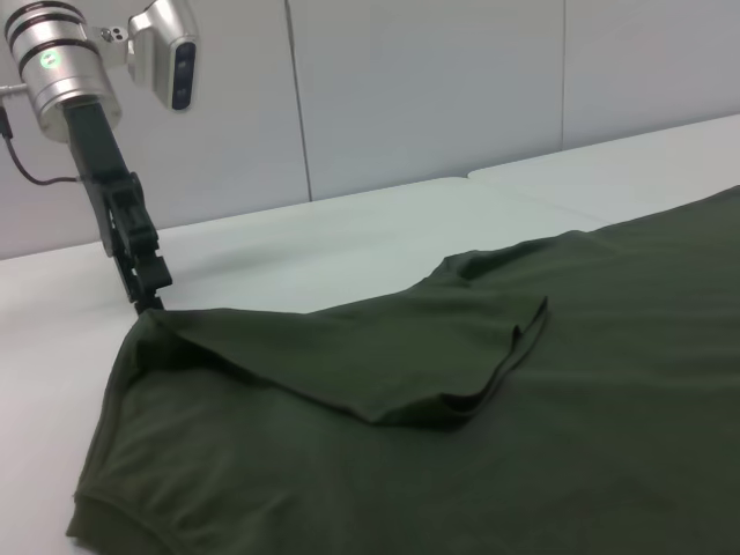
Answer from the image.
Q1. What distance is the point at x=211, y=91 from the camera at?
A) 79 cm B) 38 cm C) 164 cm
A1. A

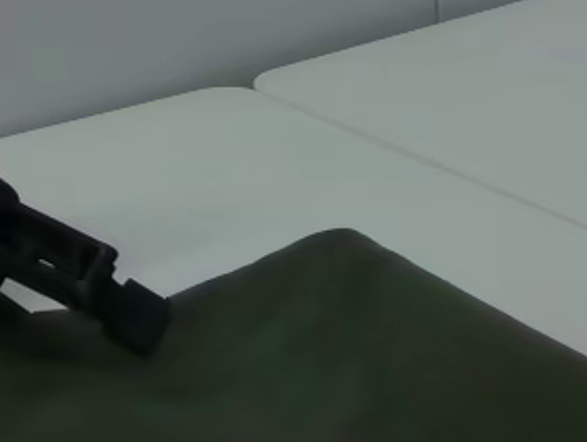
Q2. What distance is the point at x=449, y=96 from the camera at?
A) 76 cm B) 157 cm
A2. A

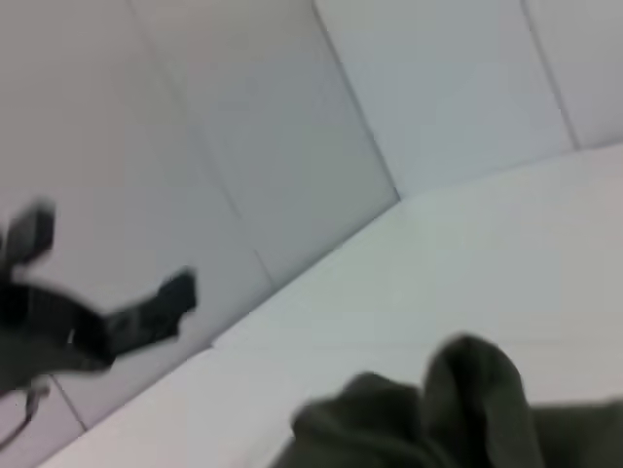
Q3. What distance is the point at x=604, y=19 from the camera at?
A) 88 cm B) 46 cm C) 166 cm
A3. A

